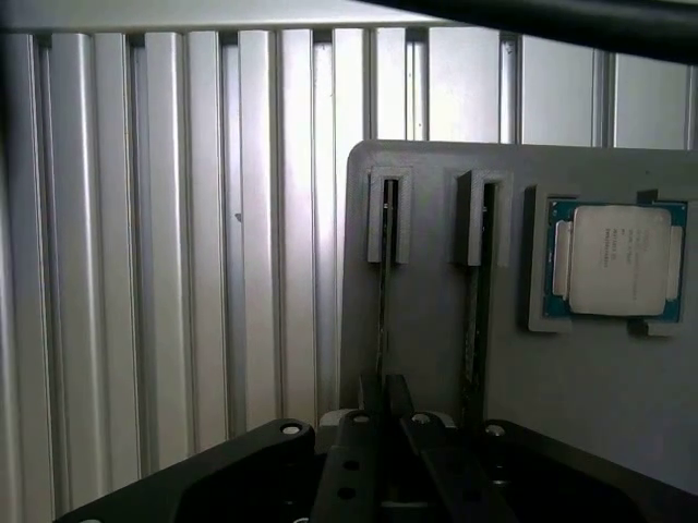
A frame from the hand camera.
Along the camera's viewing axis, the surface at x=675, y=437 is 181 millimeters out.
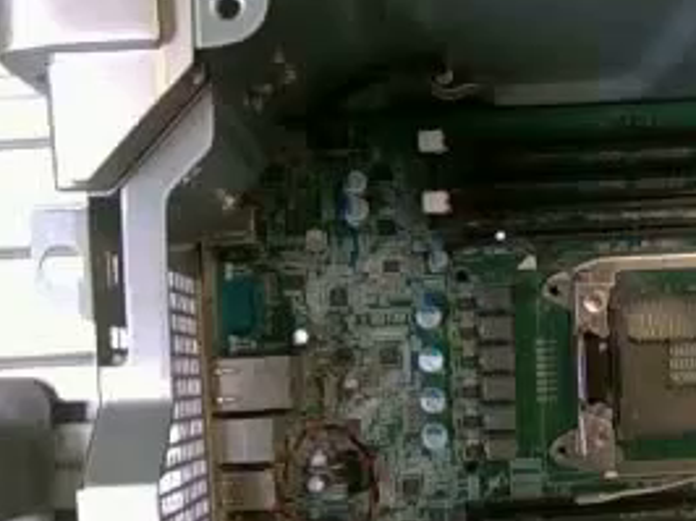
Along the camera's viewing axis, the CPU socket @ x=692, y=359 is 348 millimeters out.
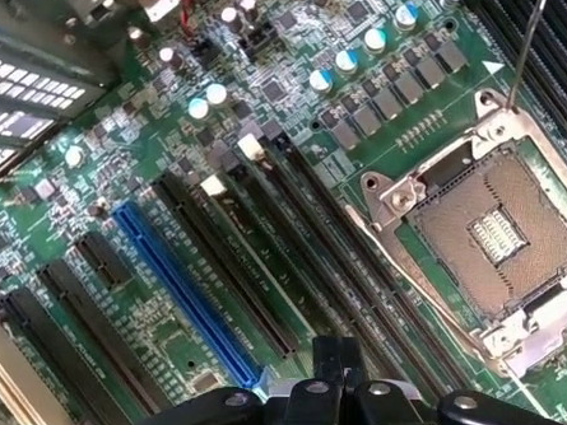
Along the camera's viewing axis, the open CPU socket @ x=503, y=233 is 199 millimeters out.
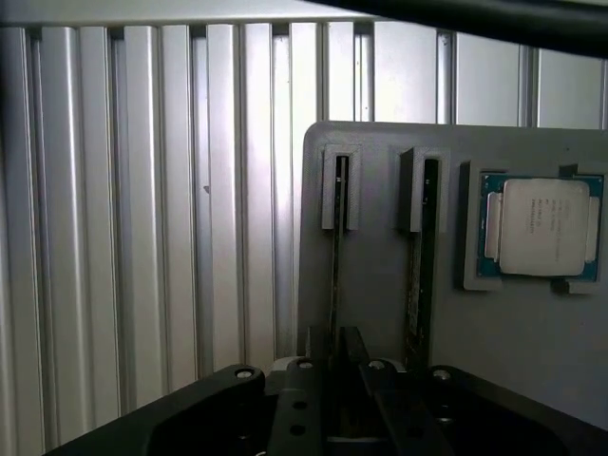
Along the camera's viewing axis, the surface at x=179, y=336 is 188 millimeters out.
